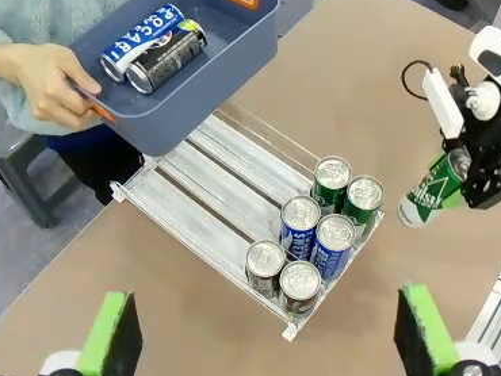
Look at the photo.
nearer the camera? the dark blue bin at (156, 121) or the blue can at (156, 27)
The dark blue bin is nearer.
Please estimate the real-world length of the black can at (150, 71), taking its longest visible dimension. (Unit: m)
About 0.126m, I think.
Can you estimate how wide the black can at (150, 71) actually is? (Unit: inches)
That'd be about 1.9in.
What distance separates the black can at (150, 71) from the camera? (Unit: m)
I'd estimate 0.626m.
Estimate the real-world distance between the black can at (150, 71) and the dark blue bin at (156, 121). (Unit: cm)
~8.8cm
